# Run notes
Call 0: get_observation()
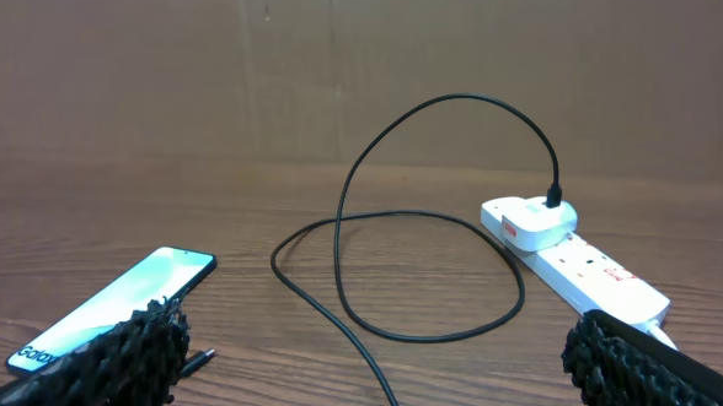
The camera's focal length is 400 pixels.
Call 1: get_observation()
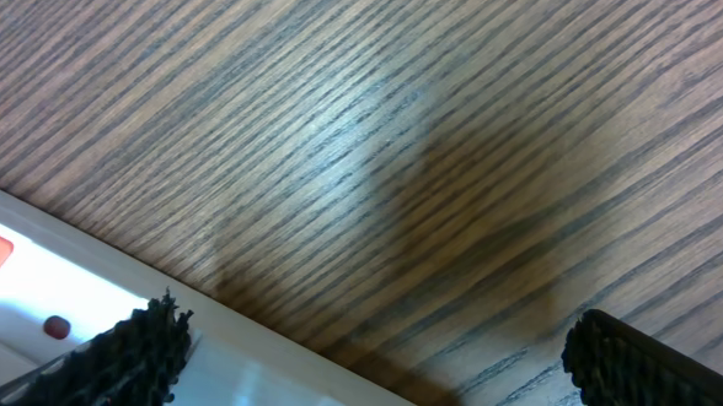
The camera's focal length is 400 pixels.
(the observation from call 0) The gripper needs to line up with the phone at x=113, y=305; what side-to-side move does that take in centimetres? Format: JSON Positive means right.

{"right_cm": -24.3}

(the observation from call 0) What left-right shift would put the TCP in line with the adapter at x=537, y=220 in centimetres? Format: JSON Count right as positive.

{"right_cm": 14.2}

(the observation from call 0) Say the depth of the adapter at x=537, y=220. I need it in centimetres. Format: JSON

{"result_cm": 38.0}

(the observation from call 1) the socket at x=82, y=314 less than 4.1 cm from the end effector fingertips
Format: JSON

{"result": false}

